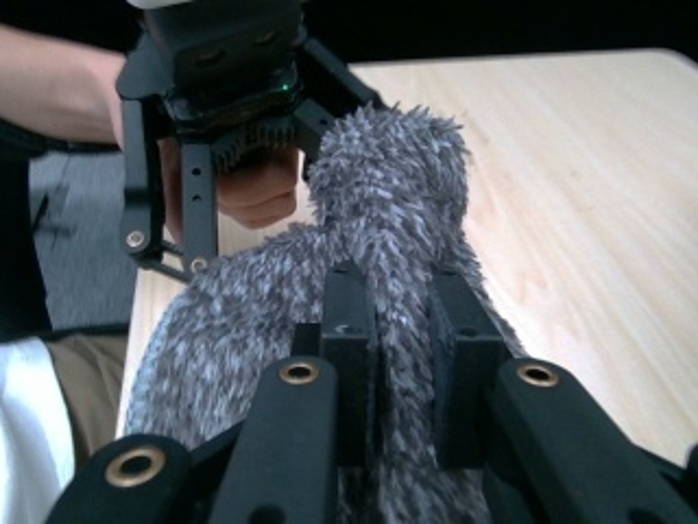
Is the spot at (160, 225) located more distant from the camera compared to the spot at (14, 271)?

No

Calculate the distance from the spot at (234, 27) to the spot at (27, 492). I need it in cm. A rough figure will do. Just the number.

28

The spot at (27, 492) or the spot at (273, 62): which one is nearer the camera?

spot at (273, 62)

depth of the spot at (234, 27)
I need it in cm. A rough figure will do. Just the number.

15

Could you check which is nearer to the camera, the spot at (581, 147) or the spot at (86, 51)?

spot at (86, 51)

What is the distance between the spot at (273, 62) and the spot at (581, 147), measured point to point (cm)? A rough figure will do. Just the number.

34

